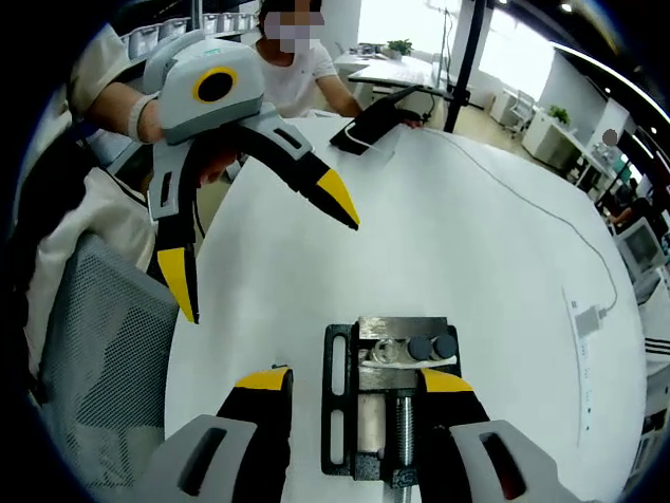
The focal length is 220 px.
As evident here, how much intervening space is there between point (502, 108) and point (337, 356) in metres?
4.304

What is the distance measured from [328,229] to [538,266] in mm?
346

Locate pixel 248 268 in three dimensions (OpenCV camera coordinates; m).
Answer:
(-0.103, 0.020, 0.253)

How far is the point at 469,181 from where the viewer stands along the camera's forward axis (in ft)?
1.200

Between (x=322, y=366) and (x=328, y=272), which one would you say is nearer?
(x=322, y=366)

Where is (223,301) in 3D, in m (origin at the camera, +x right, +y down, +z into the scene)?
(-0.128, 0.055, 0.229)

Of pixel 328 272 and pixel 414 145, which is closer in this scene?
pixel 328 272

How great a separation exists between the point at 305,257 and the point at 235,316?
10.7cm

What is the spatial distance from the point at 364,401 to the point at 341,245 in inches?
6.95

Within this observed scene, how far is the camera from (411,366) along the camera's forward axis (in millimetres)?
148

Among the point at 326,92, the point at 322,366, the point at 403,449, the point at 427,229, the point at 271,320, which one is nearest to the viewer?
the point at 403,449

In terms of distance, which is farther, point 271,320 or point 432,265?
point 432,265

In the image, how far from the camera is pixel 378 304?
22.8 cm

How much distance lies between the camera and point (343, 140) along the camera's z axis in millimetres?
389

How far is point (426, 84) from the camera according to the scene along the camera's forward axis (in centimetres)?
45.5

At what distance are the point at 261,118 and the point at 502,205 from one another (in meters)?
0.416

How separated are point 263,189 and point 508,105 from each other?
4.171 meters

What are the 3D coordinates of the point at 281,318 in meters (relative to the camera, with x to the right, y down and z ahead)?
(-0.056, 0.068, 0.219)

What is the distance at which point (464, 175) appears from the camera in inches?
14.74

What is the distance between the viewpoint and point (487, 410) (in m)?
0.151

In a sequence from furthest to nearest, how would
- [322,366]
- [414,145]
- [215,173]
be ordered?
[414,145] → [322,366] → [215,173]

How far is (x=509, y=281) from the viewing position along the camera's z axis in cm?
24.1

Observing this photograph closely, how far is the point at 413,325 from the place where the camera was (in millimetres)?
172
